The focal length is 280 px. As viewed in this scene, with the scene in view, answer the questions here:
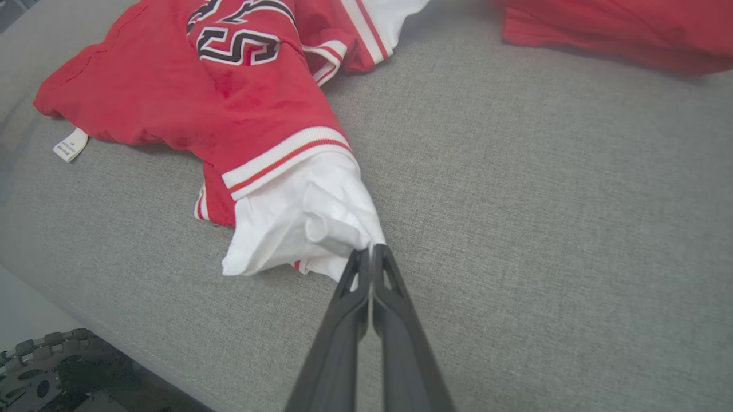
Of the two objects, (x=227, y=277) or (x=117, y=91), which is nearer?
(x=227, y=277)

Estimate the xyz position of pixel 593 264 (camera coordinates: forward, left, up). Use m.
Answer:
(0.144, -0.119, -0.019)

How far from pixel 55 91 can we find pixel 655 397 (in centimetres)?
48.9

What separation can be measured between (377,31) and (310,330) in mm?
205

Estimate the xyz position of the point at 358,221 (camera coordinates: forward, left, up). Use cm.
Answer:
(12.0, 0.3, 0.3)

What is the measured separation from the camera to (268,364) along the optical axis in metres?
0.161

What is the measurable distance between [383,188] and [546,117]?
0.366 ft

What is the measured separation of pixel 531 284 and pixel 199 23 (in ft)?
0.873

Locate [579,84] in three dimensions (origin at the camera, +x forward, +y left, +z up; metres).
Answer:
(0.179, -0.140, 0.094)

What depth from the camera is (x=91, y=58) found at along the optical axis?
0.266 metres

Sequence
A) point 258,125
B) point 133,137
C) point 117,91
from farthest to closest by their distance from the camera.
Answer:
point 117,91
point 133,137
point 258,125

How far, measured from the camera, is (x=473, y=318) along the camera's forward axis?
0.481 ft

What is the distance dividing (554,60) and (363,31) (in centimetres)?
13.4

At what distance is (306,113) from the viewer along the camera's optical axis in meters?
0.154

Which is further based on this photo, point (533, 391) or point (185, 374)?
point (185, 374)

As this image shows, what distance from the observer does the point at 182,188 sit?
0.203 meters

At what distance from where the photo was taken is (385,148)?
0.182m

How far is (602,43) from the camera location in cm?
17.7

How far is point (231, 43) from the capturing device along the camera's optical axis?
0.576 ft

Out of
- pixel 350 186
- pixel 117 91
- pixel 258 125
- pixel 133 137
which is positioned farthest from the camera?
pixel 117 91

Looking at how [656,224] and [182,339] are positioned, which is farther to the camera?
[182,339]

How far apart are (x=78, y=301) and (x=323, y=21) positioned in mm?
273

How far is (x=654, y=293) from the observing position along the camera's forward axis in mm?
135
